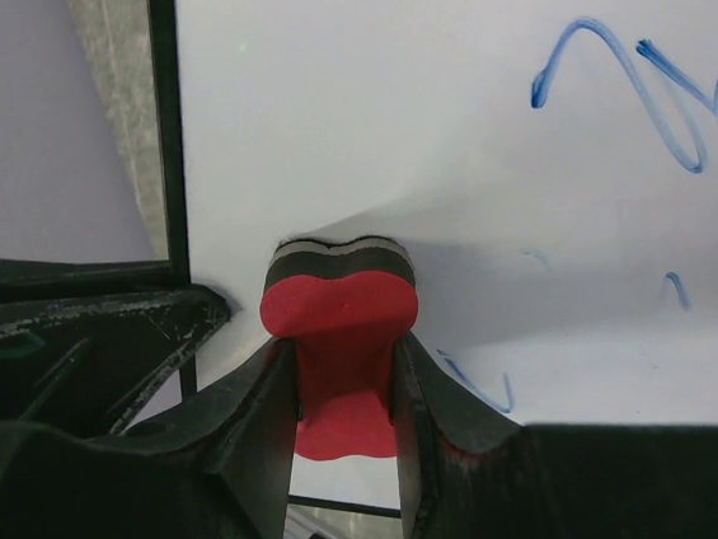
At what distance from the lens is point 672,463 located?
0.03 metres

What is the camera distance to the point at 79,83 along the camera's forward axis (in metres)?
0.52

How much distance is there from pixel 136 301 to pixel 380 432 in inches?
4.57

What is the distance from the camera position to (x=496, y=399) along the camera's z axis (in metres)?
0.16

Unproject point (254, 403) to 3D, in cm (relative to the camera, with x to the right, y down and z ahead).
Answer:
(-1.8, 2.4, 8.8)

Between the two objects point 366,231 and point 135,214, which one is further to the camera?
point 135,214

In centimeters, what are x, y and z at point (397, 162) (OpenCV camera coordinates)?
(0.8, -2.3, 10.9)

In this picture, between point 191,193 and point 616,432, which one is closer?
point 616,432

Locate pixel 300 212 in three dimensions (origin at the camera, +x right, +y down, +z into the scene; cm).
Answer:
(-1.4, -1.3, 11.8)

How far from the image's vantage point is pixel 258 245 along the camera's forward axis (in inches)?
4.86

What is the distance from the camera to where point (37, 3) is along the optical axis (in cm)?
48.7

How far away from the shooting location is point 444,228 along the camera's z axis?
0.12m

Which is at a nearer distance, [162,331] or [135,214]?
[162,331]

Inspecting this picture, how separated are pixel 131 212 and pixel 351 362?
520mm

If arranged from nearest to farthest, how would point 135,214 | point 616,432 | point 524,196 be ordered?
point 616,432 → point 524,196 → point 135,214

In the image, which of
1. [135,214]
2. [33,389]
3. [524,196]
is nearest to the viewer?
[524,196]

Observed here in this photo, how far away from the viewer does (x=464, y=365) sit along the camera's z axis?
15.0 centimetres

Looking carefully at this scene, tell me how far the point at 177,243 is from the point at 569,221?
9.6 cm

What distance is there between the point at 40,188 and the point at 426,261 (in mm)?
510

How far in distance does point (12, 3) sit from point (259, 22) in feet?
1.76

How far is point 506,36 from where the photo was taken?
0.305 ft

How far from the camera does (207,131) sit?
0.11 m

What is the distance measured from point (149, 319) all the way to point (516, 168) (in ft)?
0.33
